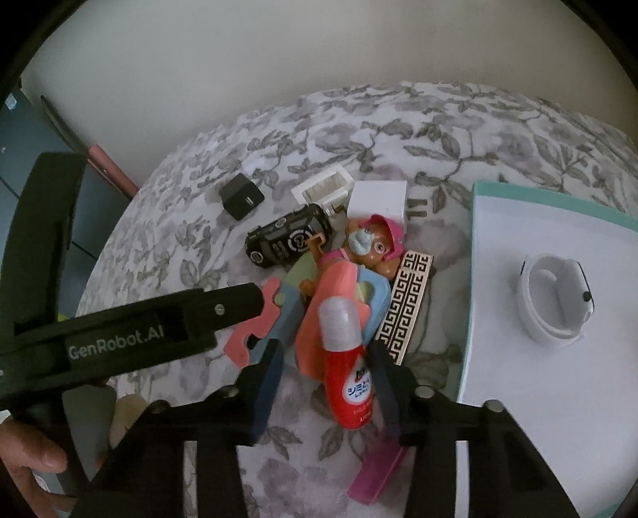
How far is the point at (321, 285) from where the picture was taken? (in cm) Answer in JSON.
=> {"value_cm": 13.2}
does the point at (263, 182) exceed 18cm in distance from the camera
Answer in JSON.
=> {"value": true}
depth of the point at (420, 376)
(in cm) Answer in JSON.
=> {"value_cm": 13.1}
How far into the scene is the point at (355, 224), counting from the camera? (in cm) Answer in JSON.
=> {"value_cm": 16.5}
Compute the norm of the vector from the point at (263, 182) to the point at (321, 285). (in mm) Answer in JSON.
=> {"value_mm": 207}
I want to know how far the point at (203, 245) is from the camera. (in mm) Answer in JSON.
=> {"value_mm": 270}
